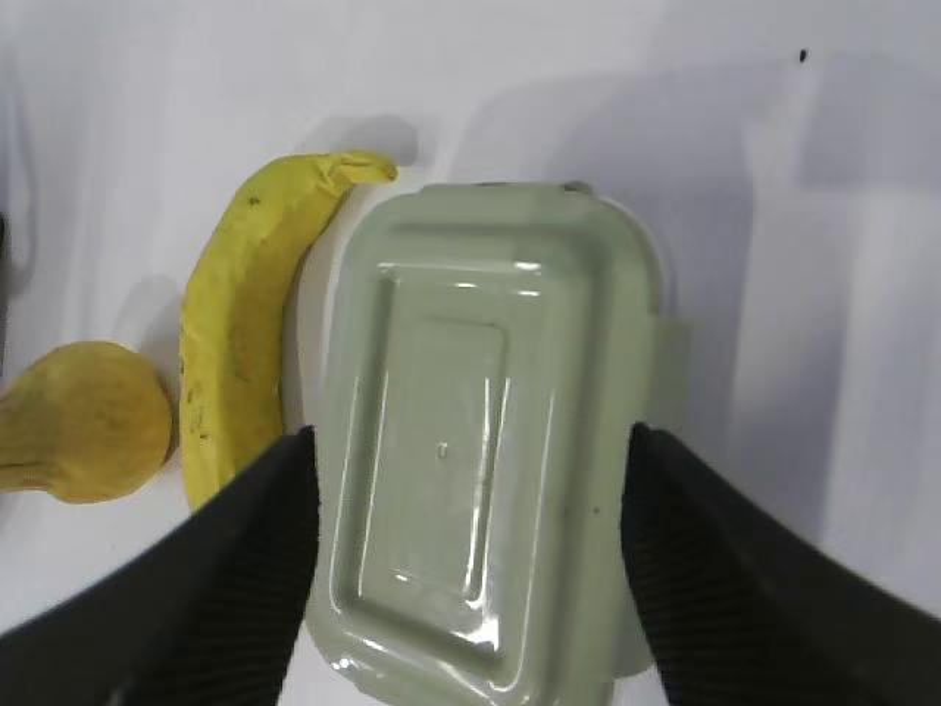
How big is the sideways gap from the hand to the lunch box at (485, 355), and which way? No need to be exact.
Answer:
right: 6 mm
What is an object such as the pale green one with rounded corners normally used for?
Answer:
It is normally used for storing or carrying items such as food.
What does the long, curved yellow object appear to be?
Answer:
It appears to be a banana, possibly a toy one.
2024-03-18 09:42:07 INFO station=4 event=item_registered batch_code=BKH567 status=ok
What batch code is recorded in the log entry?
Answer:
BKH567
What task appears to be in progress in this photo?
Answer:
The gripper appears to be positioned to pick up or put down the green box between its fingers.
